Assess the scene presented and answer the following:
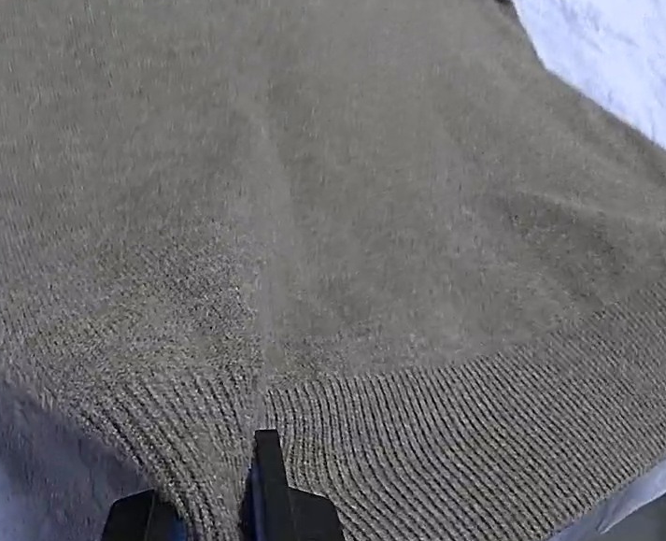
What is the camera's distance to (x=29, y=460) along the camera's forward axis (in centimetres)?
14.4

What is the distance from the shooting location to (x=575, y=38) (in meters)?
0.457

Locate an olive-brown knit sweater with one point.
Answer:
[218,110]

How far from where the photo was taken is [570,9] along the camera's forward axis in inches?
18.64

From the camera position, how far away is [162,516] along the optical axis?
86 millimetres

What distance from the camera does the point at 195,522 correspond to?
3.49 inches
